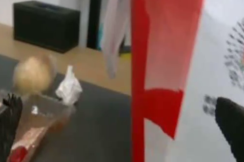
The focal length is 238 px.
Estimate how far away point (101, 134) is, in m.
0.461
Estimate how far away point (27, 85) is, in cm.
51.3
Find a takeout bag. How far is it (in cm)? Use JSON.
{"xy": [238, 91], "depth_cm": 17.3}
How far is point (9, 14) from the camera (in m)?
0.959
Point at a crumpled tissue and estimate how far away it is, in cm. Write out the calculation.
Location: (68, 87)
Edge pixels: (61, 81), (81, 91)
Size in the image = √((81 - 61)² + (91 - 81)²) = 22 px
True size ≈ 5.1 cm
Depth = focal length · true size / size in the image = 238 · 5.1 / 22 = 55.2 cm
